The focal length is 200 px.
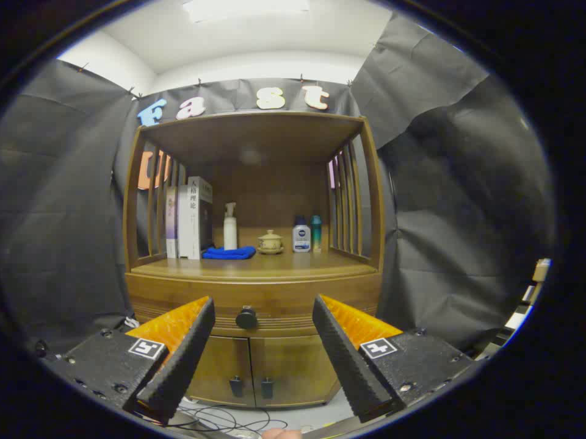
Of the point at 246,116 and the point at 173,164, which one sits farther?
the point at 173,164

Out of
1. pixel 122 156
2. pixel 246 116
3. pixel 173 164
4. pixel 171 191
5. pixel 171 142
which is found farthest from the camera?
pixel 122 156

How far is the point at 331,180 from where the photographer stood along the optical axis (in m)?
0.68

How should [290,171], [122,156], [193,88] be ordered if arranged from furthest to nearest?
[193,88] > [122,156] > [290,171]

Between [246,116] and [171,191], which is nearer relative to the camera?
[246,116]

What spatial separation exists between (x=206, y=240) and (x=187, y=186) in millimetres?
207

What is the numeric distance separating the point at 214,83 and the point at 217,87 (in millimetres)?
76

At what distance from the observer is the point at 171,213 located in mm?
491

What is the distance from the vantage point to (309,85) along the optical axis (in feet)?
3.79

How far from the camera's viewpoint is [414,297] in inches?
28.80

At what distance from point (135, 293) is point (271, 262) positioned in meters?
0.35

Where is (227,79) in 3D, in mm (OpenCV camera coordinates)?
(-456, -1290, 1096)

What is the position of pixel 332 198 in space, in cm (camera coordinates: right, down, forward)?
(14.0, -8.5, 68.1)

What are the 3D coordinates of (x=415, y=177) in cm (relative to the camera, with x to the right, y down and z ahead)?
(64.2, -24.5, 84.3)

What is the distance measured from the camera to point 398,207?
963 millimetres

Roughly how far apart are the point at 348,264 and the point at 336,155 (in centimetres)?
39.7

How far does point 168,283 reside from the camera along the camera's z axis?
0.31 metres

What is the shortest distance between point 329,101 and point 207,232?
51.13 inches

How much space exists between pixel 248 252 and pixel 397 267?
78.1 cm

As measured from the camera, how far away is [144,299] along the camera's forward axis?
0.955ft

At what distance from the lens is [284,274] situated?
0.38 m

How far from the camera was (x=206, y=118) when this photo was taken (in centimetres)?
36.3
